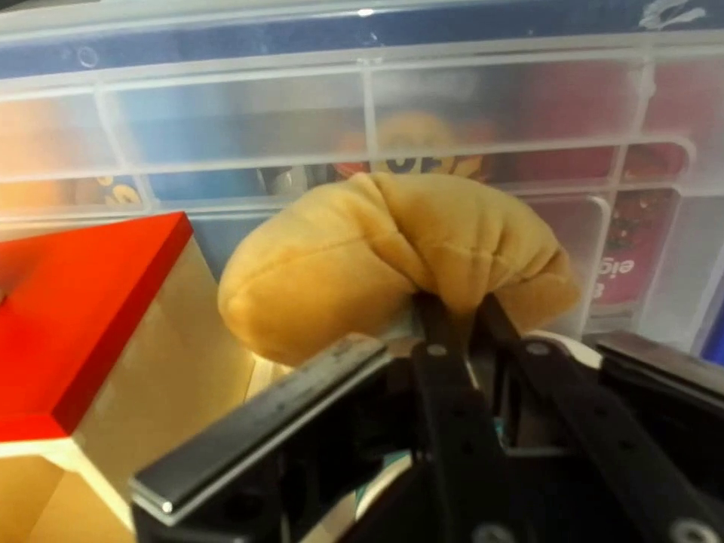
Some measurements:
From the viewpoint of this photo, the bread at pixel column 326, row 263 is 15.2cm away.
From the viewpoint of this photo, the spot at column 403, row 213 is 15.5cm away.
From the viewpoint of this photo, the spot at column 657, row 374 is 11.6cm away.
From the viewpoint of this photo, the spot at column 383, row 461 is 12.5cm away.
